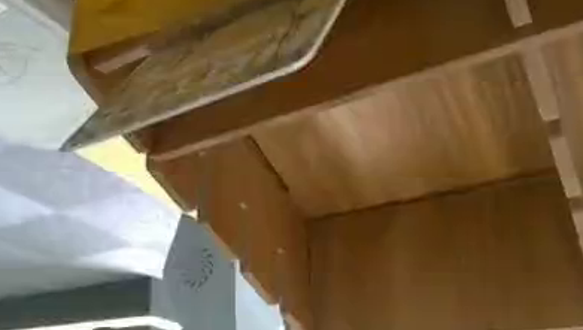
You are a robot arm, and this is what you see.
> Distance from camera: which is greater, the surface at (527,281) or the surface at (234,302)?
The surface at (234,302)
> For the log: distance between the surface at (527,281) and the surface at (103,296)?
About 336.2 centimetres
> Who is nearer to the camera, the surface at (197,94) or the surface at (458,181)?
The surface at (197,94)
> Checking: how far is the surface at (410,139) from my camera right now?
About 22.9 centimetres
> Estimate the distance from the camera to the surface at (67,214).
About 242.8 centimetres
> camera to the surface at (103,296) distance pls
About 332.8 centimetres
